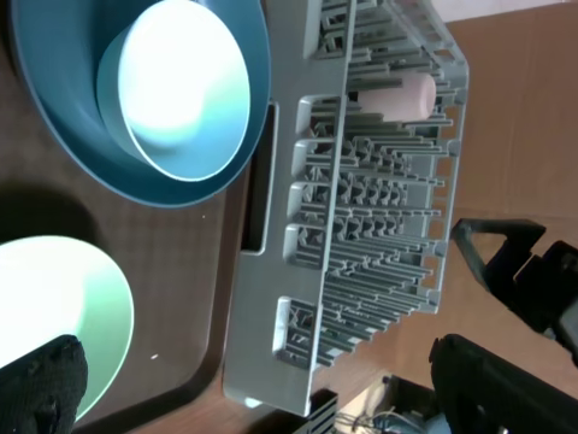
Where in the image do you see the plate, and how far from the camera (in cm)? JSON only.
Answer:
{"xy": [75, 133], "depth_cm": 23.0}

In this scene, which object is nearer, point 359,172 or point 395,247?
point 359,172

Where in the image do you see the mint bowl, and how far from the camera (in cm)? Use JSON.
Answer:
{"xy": [1, 326], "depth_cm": 21.9}

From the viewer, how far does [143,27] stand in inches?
9.75

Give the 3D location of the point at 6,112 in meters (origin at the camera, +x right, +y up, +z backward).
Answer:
(-0.163, 0.060, -0.211)

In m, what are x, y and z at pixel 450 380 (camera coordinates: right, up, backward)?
(0.037, -0.037, -0.092)

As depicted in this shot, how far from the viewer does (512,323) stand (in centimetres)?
82.3

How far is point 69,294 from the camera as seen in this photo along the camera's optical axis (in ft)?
0.810

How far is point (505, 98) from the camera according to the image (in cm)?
83.4

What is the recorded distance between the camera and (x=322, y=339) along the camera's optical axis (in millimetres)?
475

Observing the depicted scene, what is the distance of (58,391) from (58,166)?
0.662 ft

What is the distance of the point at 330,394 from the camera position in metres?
0.630

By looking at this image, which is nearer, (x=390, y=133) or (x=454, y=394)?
(x=454, y=394)

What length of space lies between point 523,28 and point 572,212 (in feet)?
1.244

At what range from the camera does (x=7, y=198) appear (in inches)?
8.55

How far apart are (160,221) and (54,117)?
121 mm

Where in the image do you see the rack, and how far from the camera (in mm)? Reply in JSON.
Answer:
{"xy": [363, 206], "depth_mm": 594}

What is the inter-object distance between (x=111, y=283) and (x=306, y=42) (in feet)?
0.878

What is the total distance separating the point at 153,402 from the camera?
332mm

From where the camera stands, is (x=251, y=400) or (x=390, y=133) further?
(x=390, y=133)
